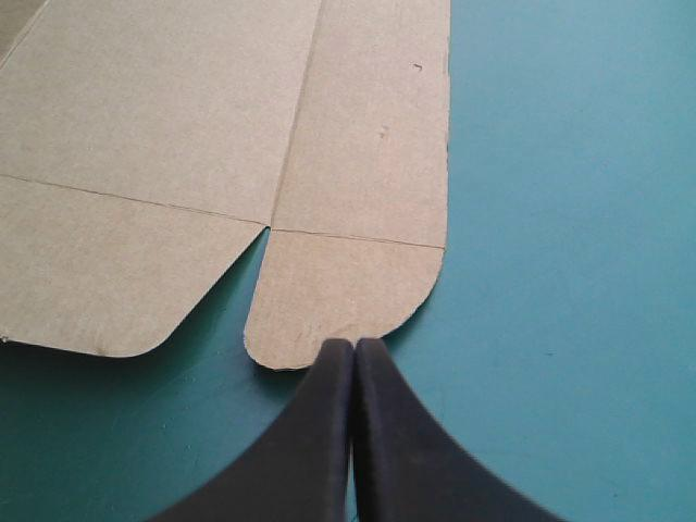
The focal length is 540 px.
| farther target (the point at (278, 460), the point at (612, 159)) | The point at (612, 159). |
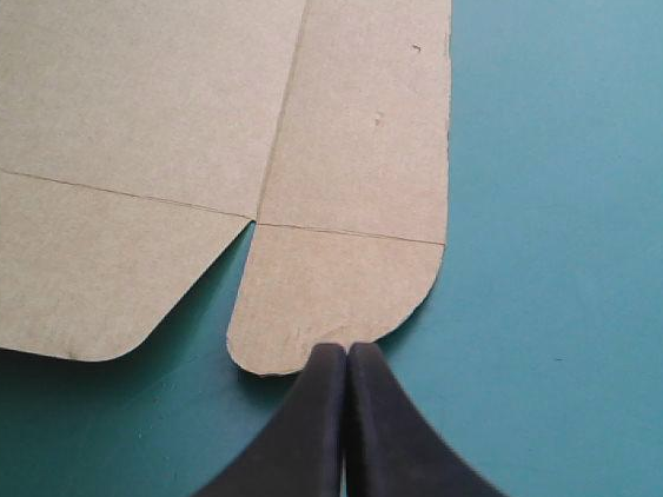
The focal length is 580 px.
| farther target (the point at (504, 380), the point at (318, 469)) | The point at (504, 380). |
